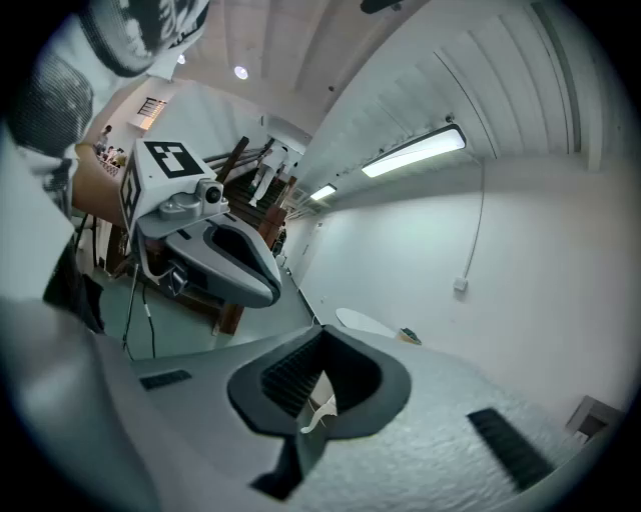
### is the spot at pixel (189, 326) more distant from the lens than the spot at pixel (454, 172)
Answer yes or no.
No

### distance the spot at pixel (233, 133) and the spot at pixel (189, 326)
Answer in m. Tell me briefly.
Estimated: 3.38 meters.

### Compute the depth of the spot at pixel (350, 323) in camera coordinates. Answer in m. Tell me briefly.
Estimated at 1.00 meters.

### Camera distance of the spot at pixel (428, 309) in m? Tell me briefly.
About 1.06 meters from the camera.

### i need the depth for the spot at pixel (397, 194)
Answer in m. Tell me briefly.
2.02 meters, roughly.

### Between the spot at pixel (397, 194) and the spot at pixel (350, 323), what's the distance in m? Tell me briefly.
Estimated: 1.93 meters.

